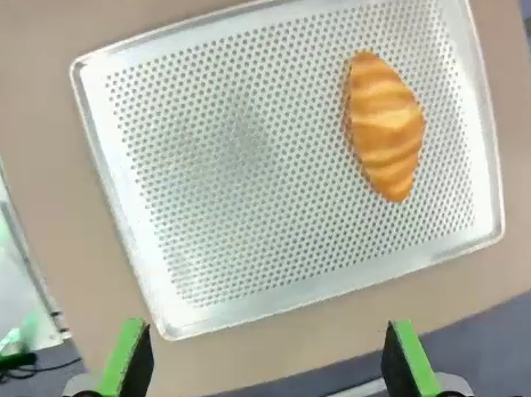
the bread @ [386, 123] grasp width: 7.1 centimeters
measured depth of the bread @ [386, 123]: 35.1 centimeters
